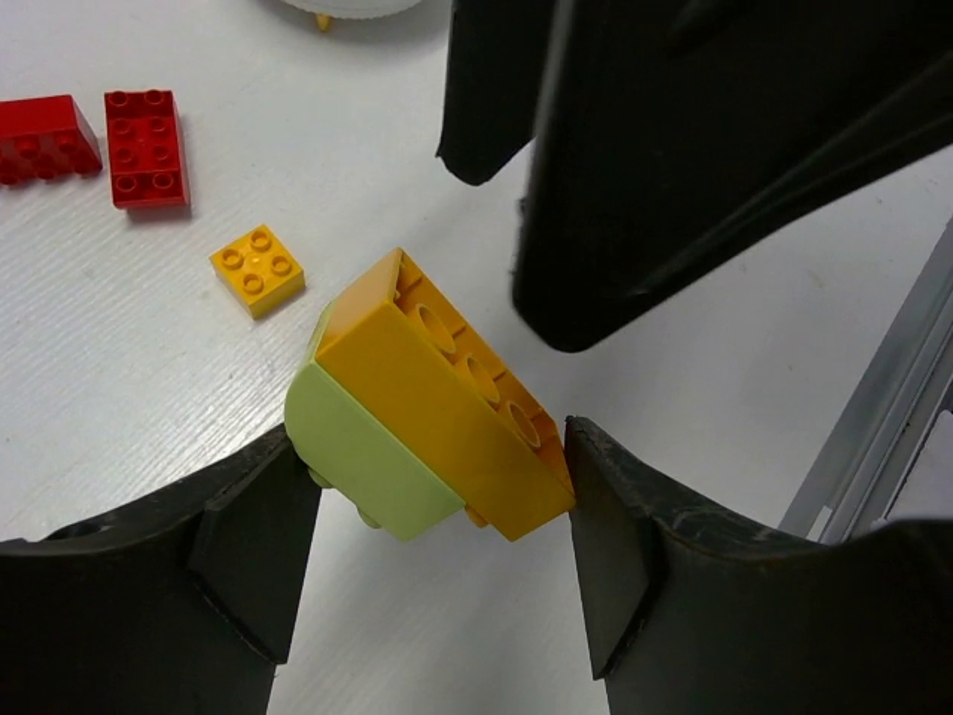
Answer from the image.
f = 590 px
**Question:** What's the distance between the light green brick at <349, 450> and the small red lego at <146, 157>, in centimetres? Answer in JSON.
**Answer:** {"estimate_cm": 24.0}

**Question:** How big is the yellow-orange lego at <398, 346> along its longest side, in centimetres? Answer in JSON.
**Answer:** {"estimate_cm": 6.8}

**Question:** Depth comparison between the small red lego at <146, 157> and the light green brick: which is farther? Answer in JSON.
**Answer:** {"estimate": "small red lego"}

